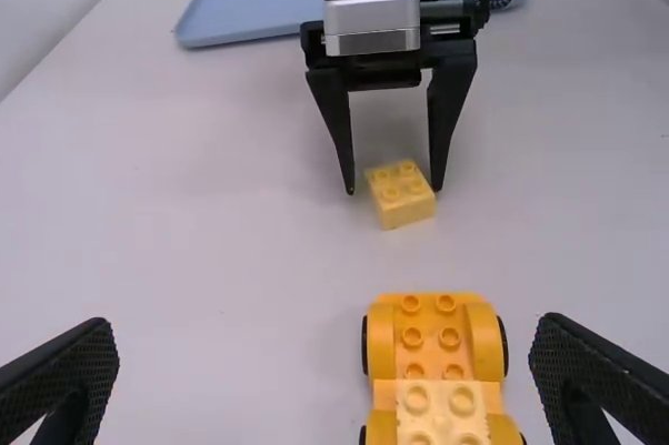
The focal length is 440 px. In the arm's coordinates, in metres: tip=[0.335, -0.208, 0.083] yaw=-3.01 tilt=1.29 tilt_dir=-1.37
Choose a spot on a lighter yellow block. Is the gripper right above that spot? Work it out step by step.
Lighter yellow block: pixel (441, 413)
Going straight down, the gripper lands: below the image
Error right in the image ≈ 0.025 m
Error up in the image ≈ 0.011 m
Image right, in the arm's axes = (cos(yaw), sin(yaw)) = (cos(-3.01), sin(-3.01)) = (-0.991, -0.131)
Image up, in the arm's axes = (-sin(yaw), cos(yaw)) = (0.131, -0.991)
Move = error right × image right + error up × image up = 0.025 × (-0.991, -0.131) + 0.011 × (0.131, -0.991) = (-0.023, -0.014) m
New position = tip + move = (0.335, -0.208) + (-0.023, -0.014) = (0.312, -0.222) m
Length of the move = √((-0.023)² + (-0.014)²) = 0.027 m
Lined up (within 0.02 m)? 0.027 ≥ 0.02, so no
